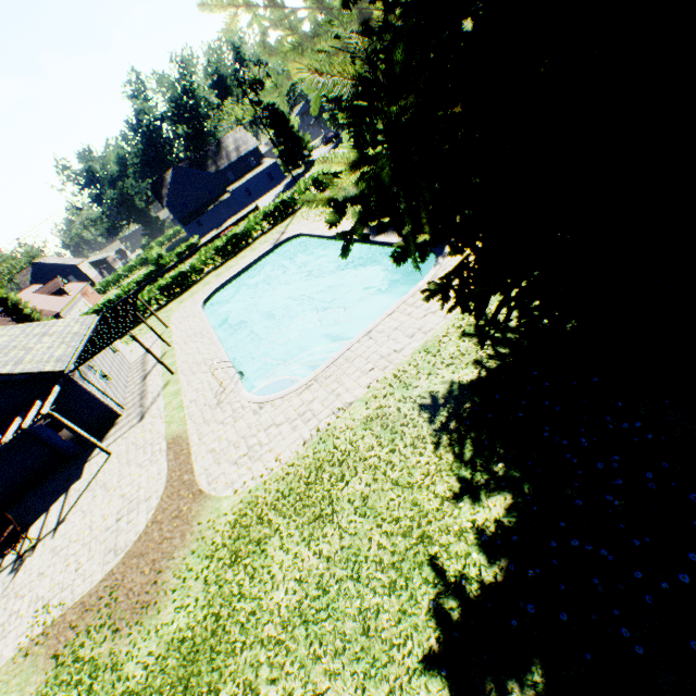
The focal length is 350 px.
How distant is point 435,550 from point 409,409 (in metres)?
3.32

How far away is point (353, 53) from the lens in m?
2.88

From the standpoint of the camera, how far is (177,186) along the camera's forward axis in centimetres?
6175

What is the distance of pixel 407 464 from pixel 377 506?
1.07 meters

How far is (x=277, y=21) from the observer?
514 cm

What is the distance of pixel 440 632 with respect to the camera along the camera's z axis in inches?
206

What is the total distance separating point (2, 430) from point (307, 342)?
13.5m

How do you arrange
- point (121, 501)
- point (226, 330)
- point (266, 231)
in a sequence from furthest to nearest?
point (266, 231) > point (226, 330) > point (121, 501)

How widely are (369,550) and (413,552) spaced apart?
3.03 feet

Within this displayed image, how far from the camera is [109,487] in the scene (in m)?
13.2

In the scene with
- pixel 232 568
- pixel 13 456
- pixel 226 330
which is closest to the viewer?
pixel 232 568

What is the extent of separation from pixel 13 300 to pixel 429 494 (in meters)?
55.8

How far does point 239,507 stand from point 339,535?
332 cm

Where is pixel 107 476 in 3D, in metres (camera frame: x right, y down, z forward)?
(-9.61, 5.14, 13.88)

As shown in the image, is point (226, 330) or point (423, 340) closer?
point (423, 340)

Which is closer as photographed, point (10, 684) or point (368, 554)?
point (368, 554)

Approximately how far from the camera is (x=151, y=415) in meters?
16.1

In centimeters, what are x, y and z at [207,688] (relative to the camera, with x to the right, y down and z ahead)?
(-251, 608, 621)

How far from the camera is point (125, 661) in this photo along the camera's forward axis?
292 inches

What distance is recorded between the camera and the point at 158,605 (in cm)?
801

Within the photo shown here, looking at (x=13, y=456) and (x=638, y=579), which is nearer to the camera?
(x=638, y=579)

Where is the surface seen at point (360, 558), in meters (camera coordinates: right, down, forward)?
(0.24, 4.02, 6.64)

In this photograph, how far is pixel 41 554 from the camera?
1208 centimetres
